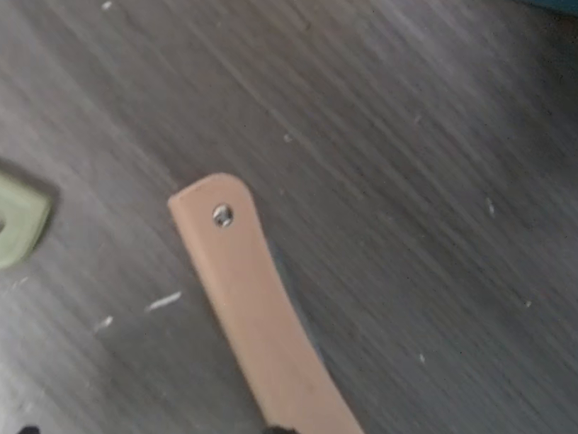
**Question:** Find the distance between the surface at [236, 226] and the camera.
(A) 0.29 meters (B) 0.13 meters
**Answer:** (B)

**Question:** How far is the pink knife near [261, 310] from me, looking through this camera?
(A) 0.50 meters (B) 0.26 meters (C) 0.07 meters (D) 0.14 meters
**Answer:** (D)

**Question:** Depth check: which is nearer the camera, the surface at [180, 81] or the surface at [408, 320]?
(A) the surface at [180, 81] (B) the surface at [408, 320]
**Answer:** (A)

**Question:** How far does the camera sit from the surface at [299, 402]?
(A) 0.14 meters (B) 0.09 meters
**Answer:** (A)

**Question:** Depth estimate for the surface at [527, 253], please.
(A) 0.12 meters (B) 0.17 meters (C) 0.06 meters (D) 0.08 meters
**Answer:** (B)

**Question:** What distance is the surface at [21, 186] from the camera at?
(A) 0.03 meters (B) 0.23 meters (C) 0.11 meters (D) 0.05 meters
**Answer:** (C)

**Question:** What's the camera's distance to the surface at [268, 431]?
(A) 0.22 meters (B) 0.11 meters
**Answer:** (B)

